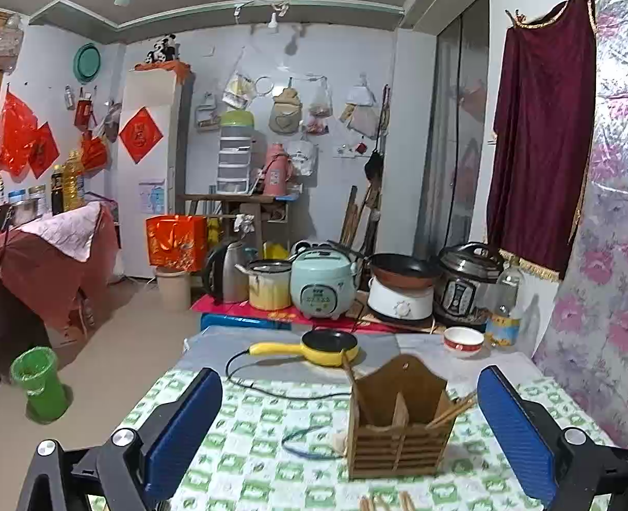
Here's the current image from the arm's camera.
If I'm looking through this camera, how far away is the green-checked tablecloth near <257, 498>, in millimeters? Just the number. 349
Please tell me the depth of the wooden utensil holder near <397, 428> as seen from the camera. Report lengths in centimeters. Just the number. 37.2
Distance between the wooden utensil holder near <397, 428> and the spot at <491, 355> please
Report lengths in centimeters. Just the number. 59.8
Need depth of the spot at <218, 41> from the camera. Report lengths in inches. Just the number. 86.5
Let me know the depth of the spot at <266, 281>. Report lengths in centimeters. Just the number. 106.7
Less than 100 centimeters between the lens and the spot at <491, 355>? yes
